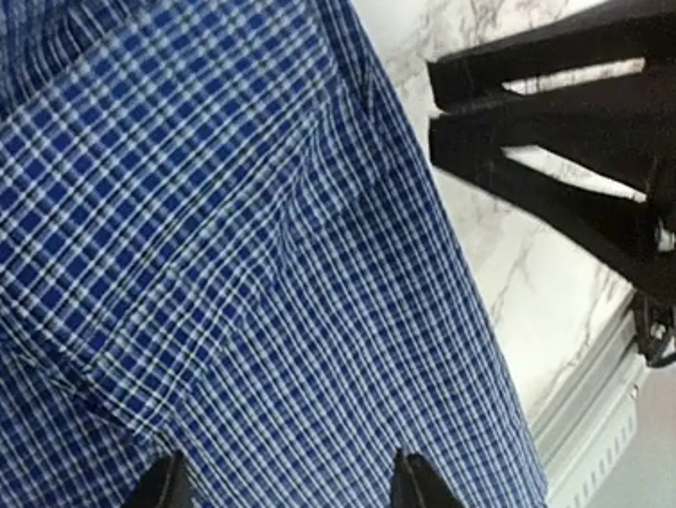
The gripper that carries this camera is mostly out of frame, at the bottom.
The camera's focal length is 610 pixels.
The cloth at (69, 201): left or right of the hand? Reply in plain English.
Relative to my fingers, the cloth at (69, 201) is on my left.
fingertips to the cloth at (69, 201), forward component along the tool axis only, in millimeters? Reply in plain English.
In the gripper's forward direction, the gap from the tips to the cloth at (69, 201) measures 56 millimeters.
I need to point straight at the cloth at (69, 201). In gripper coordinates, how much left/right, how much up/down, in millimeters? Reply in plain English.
Aligning the claw with the cloth at (69, 201) in the end effector's frame takes 51 millimeters to the left and 25 millimeters up.
